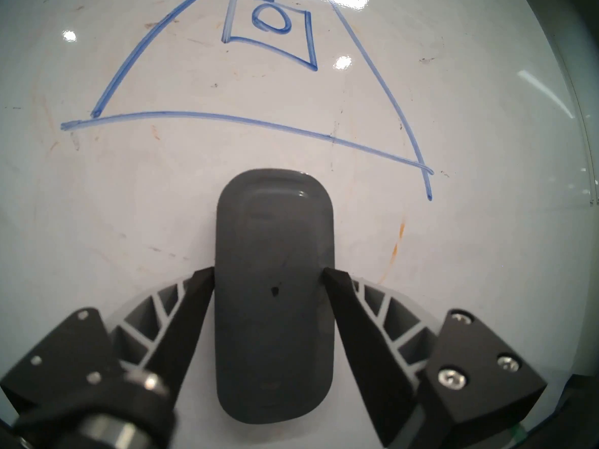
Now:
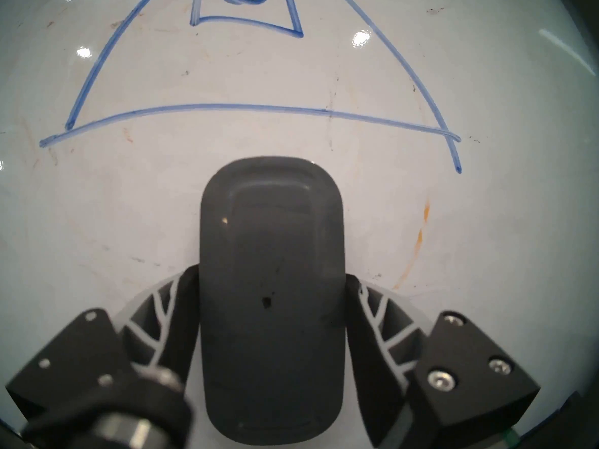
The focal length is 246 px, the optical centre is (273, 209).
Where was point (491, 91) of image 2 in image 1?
[463, 135]
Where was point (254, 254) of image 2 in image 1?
[270, 251]
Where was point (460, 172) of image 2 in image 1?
[430, 199]
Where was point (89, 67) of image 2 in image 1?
[121, 61]
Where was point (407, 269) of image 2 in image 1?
[383, 276]
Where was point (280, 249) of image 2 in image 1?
[292, 248]
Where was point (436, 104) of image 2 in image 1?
[417, 142]
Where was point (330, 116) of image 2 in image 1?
[333, 142]
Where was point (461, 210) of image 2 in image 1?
[429, 231]
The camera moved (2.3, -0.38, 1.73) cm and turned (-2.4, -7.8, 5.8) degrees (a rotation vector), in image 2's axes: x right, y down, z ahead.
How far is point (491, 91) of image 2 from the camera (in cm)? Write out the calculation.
In image 1: (463, 135)
Lens distortion: too large to triangulate
Depth by eye ~ 14.1 cm
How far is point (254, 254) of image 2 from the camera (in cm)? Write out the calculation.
In image 1: (270, 251)
Lens distortion: small
Without the rotation = (270, 251) rotated by (2.4, 7.8, -5.8) degrees = (307, 239)
Disparity in x = 307 - 254 = 53 px
Pixels from centre = 307 - 273 = 34 px
Depth = (focal length * move right - pixels from centre * move ahead) / disparity = (246 * 2.3 - 34 * 1.73) / 53 = (565.8 - 58.82) / 53 = 506.98 / 53 = 9.6 cm
